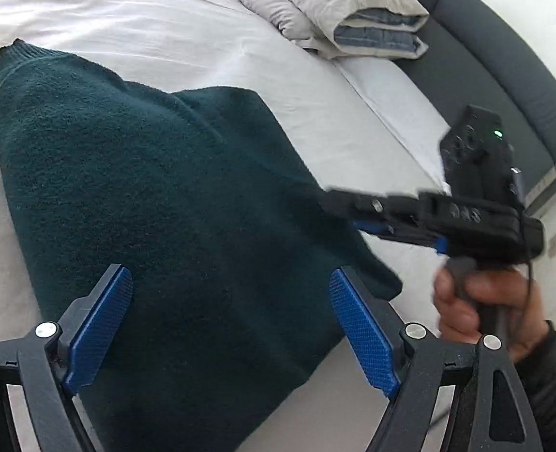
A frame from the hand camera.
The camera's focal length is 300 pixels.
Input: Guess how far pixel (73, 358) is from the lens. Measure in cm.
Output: Around 6.1 cm.
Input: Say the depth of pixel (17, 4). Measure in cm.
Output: Its depth is about 27.4 cm.
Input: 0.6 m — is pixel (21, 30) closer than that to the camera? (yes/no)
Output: yes
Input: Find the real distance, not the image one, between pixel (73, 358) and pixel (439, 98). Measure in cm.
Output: My estimate is 129.2 cm.
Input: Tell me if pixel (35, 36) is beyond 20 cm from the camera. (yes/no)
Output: yes
